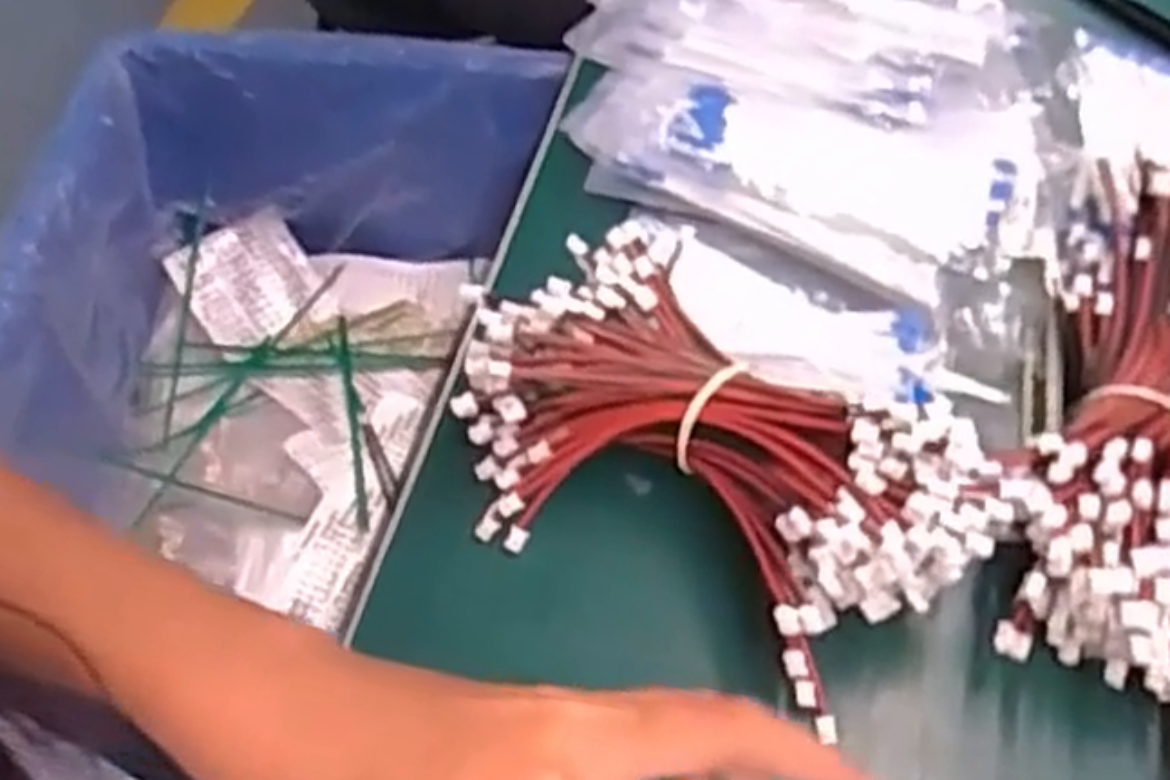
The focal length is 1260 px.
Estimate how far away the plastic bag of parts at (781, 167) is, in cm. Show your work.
Endpoints: (568, 131), (1040, 200)
Physical size: about 19.0 cm
Size in the image = sqrt((1040 - 568)^2 + (200 - 131)^2) = 477 px
Distance = focal length * physical size / size in the image = 1260 * 19.0 / 477 = 50.2 cm
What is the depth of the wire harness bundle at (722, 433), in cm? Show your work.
Endpoints: (569, 239), (834, 740)
Physical size: about 17.5 cm
Size in the image = sqrt((834 - 569)^2 + (740 - 239)^2) = 567 px
Distance = focal length * physical size / size in the image = 1260 * 17.5 / 567 = 38.9 cm
